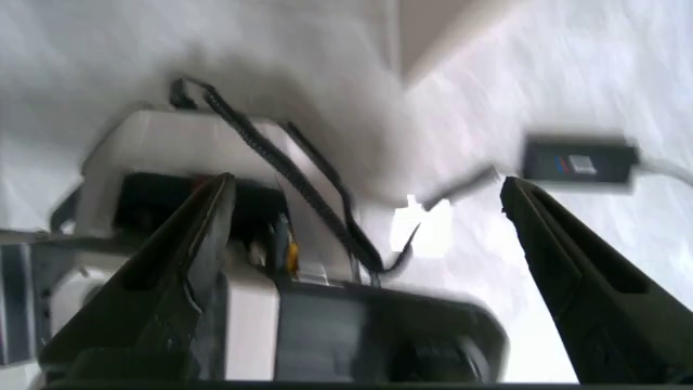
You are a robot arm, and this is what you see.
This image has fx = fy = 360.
What's the depth to the point at (x=651, y=208)? Round it. 76 cm
please estimate depth for the point at (x=366, y=102)
Round it. 75 cm
Estimate the distance between the camera and the point at (x=350, y=43). Round it. 72 cm
Work out how far the point at (x=591, y=151) is from the camera's viewpoint. Round it. 71 cm
Give me the direct distance from the point at (x=342, y=90) to the point at (x=591, y=151). Round it. 52 cm
Estimate the camera's range to the point at (x=508, y=236). Round it. 79 cm
Need depth of the point at (x=635, y=83) from the camera. Round it. 70 cm
What's the depth to the point at (x=342, y=90)? Round it. 75 cm
